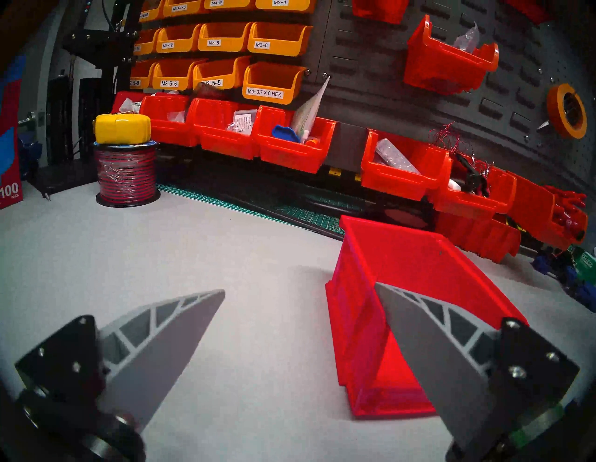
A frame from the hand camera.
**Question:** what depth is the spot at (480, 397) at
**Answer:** Approx. 46 millimeters

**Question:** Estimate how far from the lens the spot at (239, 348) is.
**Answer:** Approx. 153 millimeters

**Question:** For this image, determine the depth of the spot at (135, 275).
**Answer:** Approx. 191 millimeters

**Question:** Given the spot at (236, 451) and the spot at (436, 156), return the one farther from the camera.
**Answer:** The spot at (436, 156)

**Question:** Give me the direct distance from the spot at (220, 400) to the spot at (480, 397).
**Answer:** Approx. 130 millimeters

